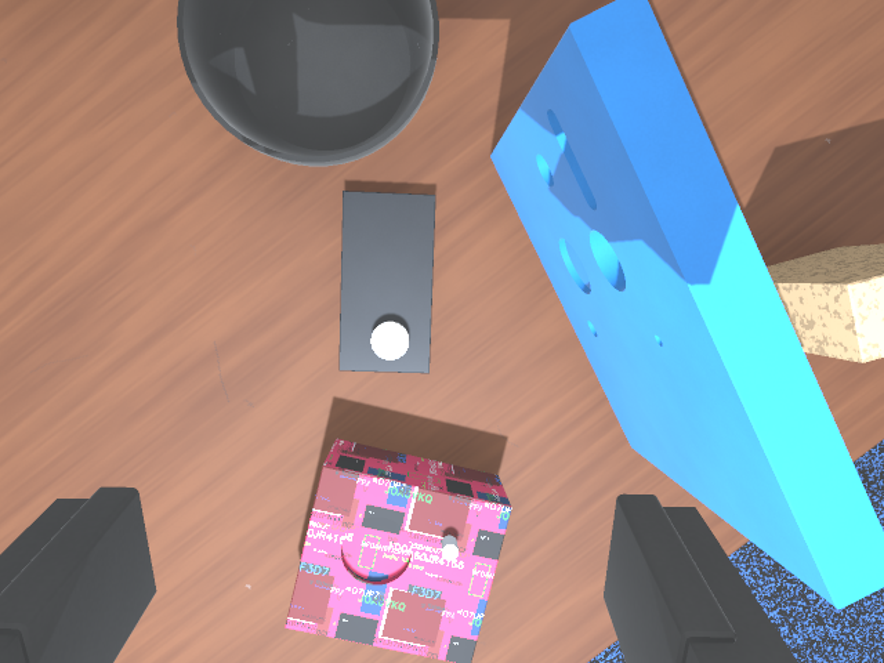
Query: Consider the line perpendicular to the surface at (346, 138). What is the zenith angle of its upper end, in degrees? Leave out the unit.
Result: 1
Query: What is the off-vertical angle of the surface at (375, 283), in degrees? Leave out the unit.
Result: 90
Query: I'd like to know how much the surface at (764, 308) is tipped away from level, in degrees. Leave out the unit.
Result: 0
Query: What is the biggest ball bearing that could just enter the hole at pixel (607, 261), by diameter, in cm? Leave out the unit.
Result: 2.5
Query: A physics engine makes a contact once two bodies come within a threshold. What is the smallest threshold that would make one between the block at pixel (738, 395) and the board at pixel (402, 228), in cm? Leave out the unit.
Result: 3.6
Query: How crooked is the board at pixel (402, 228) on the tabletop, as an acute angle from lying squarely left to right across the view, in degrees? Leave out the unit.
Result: 88
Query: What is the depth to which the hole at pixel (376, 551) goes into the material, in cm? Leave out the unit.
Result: 0.5
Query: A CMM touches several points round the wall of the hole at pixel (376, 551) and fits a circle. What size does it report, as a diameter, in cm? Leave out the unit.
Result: 3.4
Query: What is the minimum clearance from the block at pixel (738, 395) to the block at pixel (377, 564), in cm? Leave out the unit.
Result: 7.3
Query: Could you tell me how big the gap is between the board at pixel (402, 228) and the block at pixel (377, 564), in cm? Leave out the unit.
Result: 3.9
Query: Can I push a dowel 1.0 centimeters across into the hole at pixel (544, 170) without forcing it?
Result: Yes.
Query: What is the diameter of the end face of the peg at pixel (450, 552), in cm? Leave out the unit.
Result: 0.7
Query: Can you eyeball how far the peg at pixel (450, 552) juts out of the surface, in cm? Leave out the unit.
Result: 1.0
